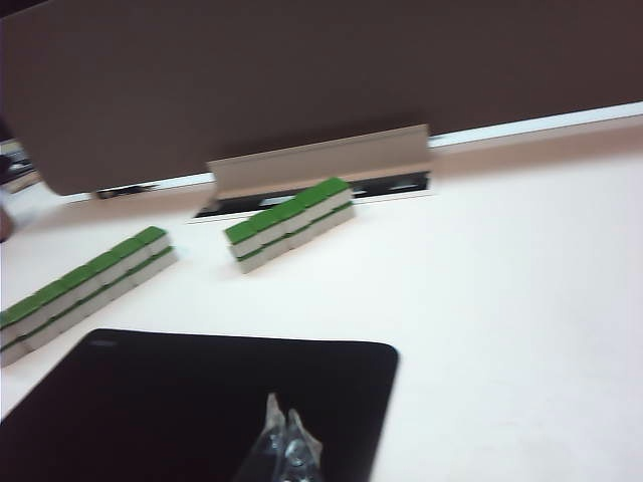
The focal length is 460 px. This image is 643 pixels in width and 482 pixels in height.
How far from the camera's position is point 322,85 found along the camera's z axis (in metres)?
0.673

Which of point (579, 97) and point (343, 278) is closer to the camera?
point (343, 278)

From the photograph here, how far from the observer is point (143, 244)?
0.583m

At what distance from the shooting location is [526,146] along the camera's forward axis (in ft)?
2.063

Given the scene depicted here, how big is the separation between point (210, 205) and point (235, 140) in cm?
11.7

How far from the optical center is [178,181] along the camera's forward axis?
35.63 inches

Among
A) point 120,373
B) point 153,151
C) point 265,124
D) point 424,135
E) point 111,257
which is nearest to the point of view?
point 120,373

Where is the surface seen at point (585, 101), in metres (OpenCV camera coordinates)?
(0.341, -0.182, 0.607)

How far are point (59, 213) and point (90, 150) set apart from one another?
0.570 feet

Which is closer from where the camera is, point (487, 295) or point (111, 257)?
point (487, 295)

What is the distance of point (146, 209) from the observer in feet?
2.682

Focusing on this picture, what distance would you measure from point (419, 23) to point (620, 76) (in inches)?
10.33

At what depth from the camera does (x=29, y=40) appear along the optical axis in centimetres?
73.7

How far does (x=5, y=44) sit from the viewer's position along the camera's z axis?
0.751 metres

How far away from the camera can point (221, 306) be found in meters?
0.498

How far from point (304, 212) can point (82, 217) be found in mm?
539

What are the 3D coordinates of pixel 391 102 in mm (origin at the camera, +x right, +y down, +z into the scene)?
(93, -199, 665)

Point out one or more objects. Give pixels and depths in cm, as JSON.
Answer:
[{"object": "mat", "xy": [200, 402], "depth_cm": 38.1}, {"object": "wall", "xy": [85, 281], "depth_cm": 54.5}]
